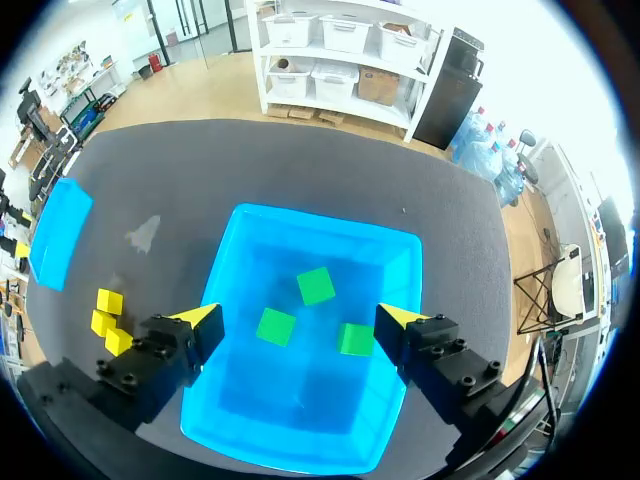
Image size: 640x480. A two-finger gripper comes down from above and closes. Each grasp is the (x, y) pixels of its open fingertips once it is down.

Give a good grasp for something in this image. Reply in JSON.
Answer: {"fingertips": [[290, 296], [338, 281]]}

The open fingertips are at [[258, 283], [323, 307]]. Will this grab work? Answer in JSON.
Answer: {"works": false, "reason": "misses"}

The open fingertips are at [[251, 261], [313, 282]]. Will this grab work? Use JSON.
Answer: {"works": false, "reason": "misses"}

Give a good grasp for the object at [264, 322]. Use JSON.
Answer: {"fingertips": [[255, 317], [303, 334]]}

